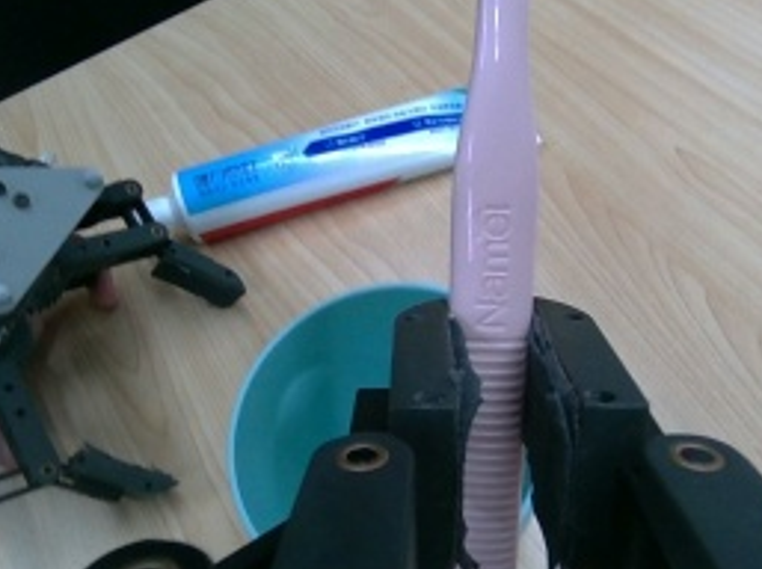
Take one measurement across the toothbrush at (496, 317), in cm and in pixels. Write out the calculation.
Physical span ≈ 1.1 cm
Opposite edges: (455, 315), (529, 319)
Span in pixels = √((529 − 455)² + (319 − 315)²) = 74 px
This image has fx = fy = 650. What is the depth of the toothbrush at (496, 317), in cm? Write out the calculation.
Depth = focal length × physical span / span in pixels = 650 × 1.1 / 74 = 9.7 cm
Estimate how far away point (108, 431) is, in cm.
29.2
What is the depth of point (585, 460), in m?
0.076
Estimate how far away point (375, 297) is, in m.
0.192
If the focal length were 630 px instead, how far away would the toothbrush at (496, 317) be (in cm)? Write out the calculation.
Depth = focal length × physical span / span in pixels = 630 × 1.1 / 74 = 9.4 cm
